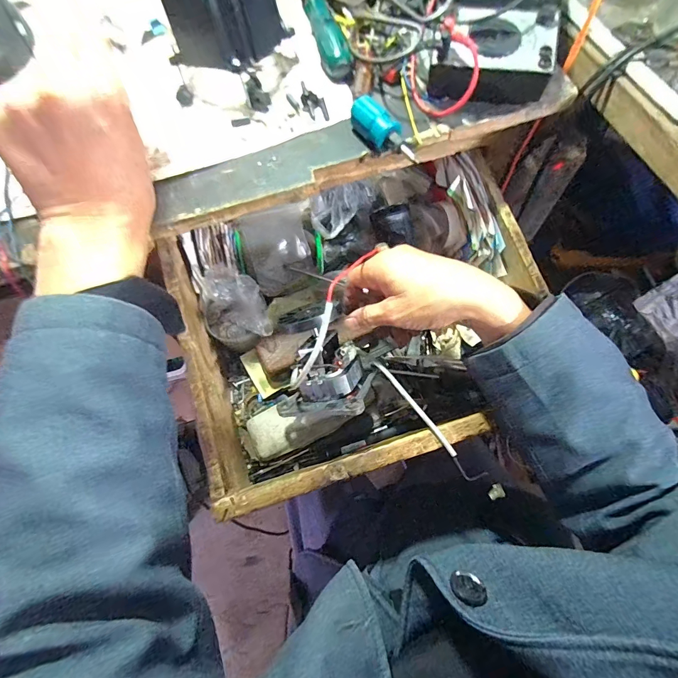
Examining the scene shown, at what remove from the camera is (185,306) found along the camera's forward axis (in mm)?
417

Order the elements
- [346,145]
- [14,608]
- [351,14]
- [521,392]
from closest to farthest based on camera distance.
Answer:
[14,608], [521,392], [346,145], [351,14]

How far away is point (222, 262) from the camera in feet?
1.51

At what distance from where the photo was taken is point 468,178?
43.9cm

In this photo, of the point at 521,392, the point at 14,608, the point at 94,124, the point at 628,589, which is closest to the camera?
the point at 14,608

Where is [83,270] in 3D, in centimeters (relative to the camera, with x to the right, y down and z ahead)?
(-16.6, -4.4, 24.2)

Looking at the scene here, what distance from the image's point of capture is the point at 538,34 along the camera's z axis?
13.12 inches

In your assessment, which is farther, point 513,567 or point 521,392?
point 521,392

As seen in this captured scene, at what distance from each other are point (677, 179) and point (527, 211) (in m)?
0.21

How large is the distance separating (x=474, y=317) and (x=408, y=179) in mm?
268

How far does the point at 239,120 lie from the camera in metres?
0.36

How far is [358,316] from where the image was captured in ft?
1.20

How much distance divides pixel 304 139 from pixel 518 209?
31.0 centimetres

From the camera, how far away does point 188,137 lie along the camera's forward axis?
0.37 metres

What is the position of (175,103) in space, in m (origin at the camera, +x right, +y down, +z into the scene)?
(-0.167, -0.241, 0.380)

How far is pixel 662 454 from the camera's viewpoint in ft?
0.94

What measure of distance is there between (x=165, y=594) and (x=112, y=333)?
0.15 m

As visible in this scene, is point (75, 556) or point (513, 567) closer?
point (75, 556)

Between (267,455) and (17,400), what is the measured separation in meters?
0.26

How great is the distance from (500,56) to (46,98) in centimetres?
34.9

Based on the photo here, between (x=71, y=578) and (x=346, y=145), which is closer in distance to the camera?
(x=71, y=578)

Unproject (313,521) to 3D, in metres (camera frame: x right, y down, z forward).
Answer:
(-0.035, 0.253, 0.514)

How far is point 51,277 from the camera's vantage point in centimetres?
23.5
